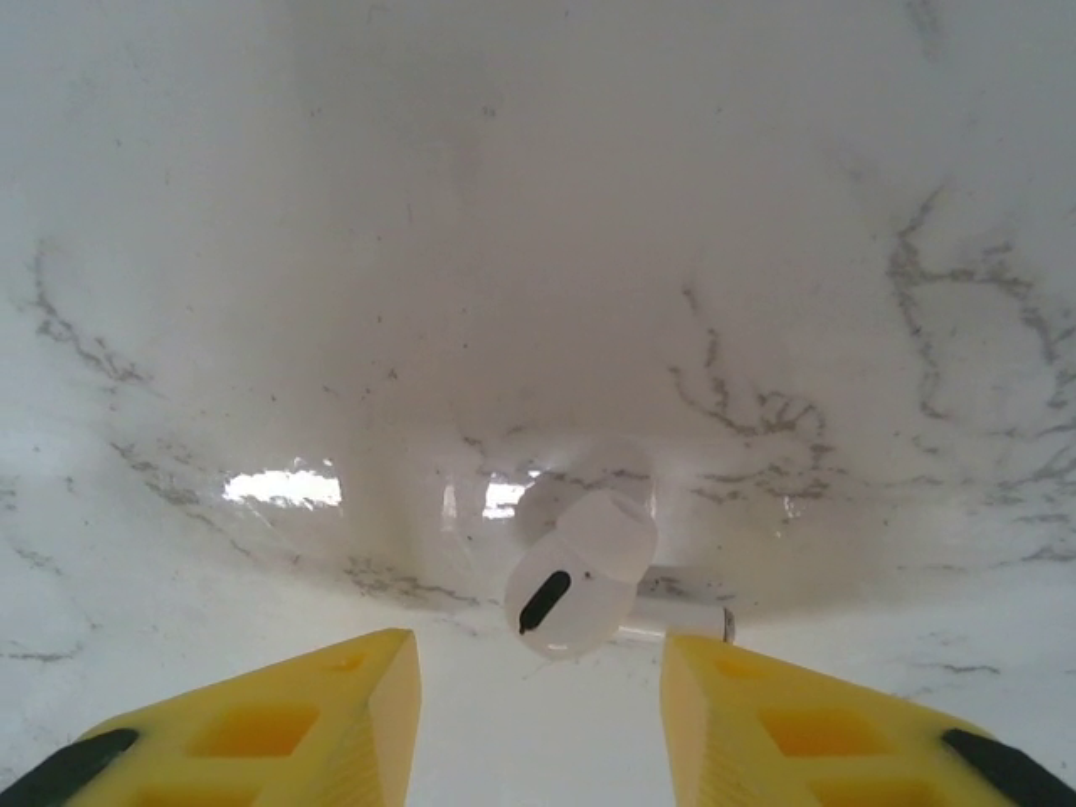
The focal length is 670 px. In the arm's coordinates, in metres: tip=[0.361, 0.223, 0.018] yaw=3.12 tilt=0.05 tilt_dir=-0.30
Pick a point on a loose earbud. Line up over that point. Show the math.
Loose earbud: pixel (580, 564)
Going straight down, the gripper lands at: (540, 660)
Gap right in the image ≈ 0.005 m
Gap up in the image ≈ 0.016 m
Image right, in the arm's axes = (cos(yaw), sin(yaw)) = (cos(3.12), sin(3.12)) = (-1.000, 0.022)
Image up, in the arm's axes = (-sin(yaw), cos(yaw)) = (-0.022, -1.000)
Move = gap right × image right + gap up × image up = 0.005 × (-1.000, 0.022) + 0.016 × (-0.022, -1.000) = (-0.005, -0.016) m
New position = tip + move = (0.361, 0.223) + (-0.005, -0.016) = (0.356, 0.207) m
Distance to move = √((-0.005)² + (-0.016)²) = 0.017 m
Lined up before moving (within 0.02 m)? 0.017 < 0.02, so yes
